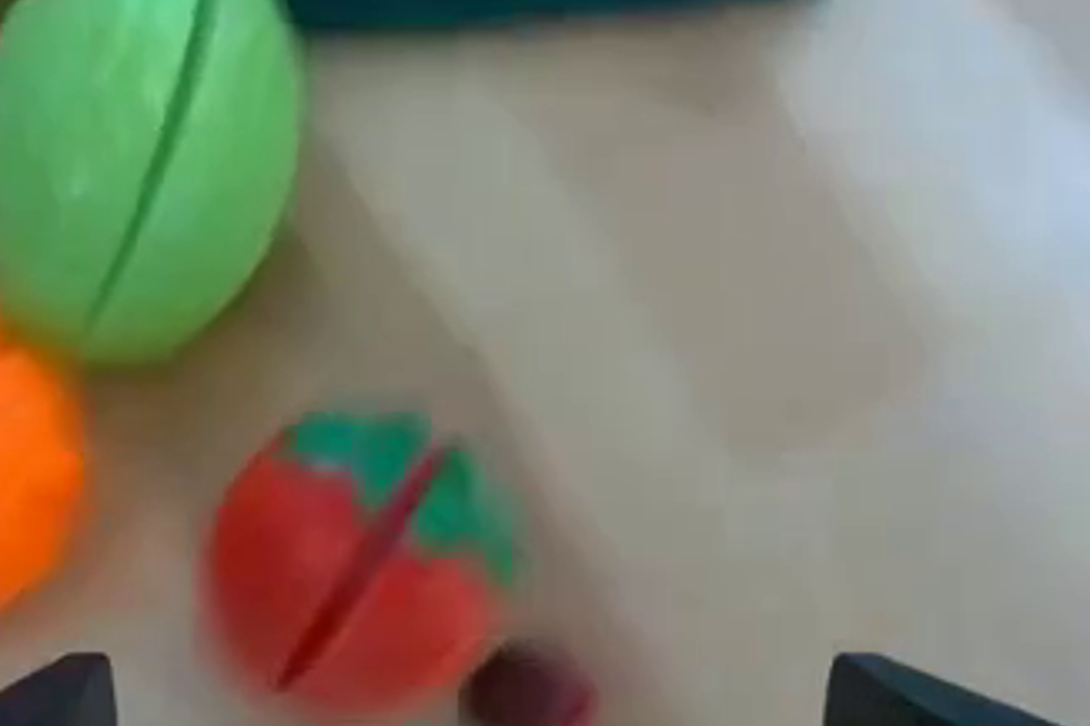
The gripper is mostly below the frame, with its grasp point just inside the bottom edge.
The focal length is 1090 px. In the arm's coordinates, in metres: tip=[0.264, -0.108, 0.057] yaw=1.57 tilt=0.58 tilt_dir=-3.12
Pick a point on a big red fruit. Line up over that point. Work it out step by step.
Big red fruit: at (362, 547)
Spot straight below the gripper: (479, 720)
Offset right in the image: about -0.017 m
Offset up in the image: about 0.022 m
Image right, in the arm's axes = (cos(yaw), sin(yaw)) = (cos(1.57), sin(1.57)) = (0.001, 1.000)
Image up, in the arm's axes = (-sin(yaw), cos(yaw)) = (-1.000, 0.001)
Move = offset right * image right + offset up * image up = -0.017 * (0.001, 1.000) + 0.022 * (-1.000, 0.001) = (-0.022, -0.017) m
New position = tip + move = (0.264, -0.108) + (-0.022, -0.017) = (0.242, -0.125) m
Length of the move = sqrt((-0.022)^2 + (-0.017)^2) = 0.028 m
Lined up already (within 0.02 m)? 0.028 >= 0.02, so no
